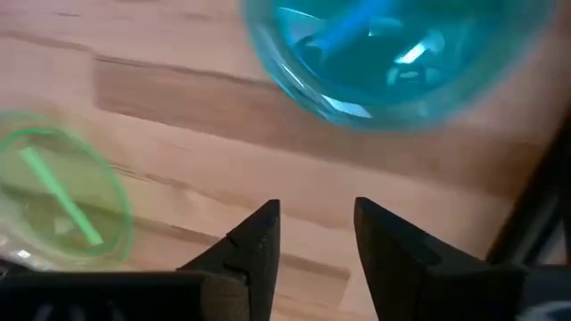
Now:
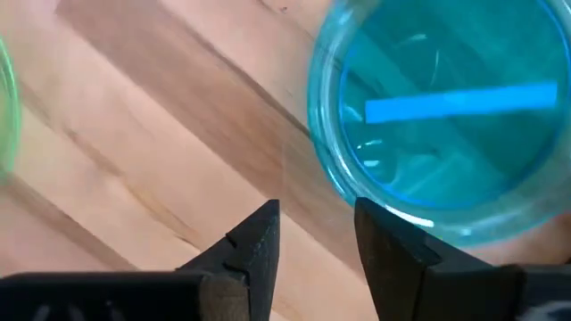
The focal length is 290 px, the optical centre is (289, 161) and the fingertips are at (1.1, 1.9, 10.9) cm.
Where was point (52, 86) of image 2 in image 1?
[122, 152]
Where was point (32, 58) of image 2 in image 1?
[103, 142]
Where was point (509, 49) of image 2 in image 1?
out of view
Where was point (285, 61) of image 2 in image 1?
[235, 46]
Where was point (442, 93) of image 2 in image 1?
out of view
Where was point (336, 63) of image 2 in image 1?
[269, 23]
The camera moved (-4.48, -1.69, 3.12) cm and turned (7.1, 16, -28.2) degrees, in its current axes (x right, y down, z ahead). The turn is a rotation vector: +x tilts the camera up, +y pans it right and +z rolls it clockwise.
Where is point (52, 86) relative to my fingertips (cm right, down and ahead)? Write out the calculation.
Match in image 1: (122, 152)
Lens distortion: small
Corrected for the turn = (122, 152) rotated by (-7.1, -16, 28.2) degrees = (20, 72)
Disparity in x = 20 - 52 = -32 px
Pixels from centre = 20 - 289 = -269 px
Depth = (focal length * move right - pixels from centre * move ahead) / disparity = (290 * (-4.48) - (-269) * 3.12) / (-32) = (-1299.2 - (-839.28)) / (-32) = -459.92 / (-32) = 14.4 cm
Right of the camera ≈ -12.0 cm
Down from the camera ≈ -3.8 cm
Offset = (right, down, depth) - fingertips = (-12.0, -3.8, 14.4) - (1.1, 1.9, 10.9) = (-13.1, -5.7, 3.5) cm
Between the fingers? no
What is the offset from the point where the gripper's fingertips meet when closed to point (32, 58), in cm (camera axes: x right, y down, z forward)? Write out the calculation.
Match in image 1: (103, 142)
Lens distortion: small
Corrected for the turn = (103, 142) rotated by (-7.1, -16, 28.2) degrees = (3, 49)
Disparity in x = 3 - 32 = -29 px
Pixels from centre = 3 - 289 = -286 px
Depth = (focal length * move right - pixels from centre * move ahead) / disparity = (290 * (-4.48) - (-286) * 3.12) / (-29) = (-1299.2 - (-892.32)) / (-29) = -406.88 / (-29) = 14.0 cm
Right of the camera ≈ -12.6 cm
Down from the camera ≈ -5.1 cm
Offset = (right, down, depth) - fingertips = (-12.6, -5.1, 14.0) - (1.1, 1.9, 10.9) = (-13.7, -7.0, 3.1) cm
Between the fingers? no
